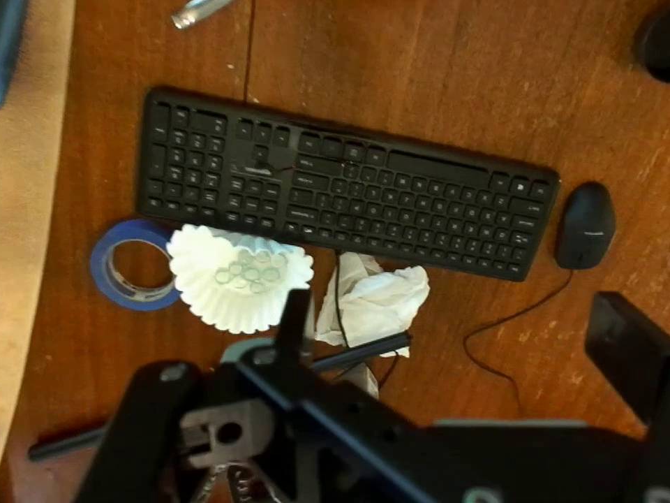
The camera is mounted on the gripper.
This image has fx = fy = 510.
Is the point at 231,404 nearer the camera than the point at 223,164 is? Yep.
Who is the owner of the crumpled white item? The photo cannot tell.
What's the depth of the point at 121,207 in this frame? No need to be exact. 582 mm.
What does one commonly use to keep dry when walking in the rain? An umbrella.
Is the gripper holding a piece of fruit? No, it is not.
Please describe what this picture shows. The picture shows a black keyboard, a black computer mouse, a roll of blue tape, a white fluted bowl and some crumpled white material on a brown surface, with dark robotic gripper parts in the foreground.
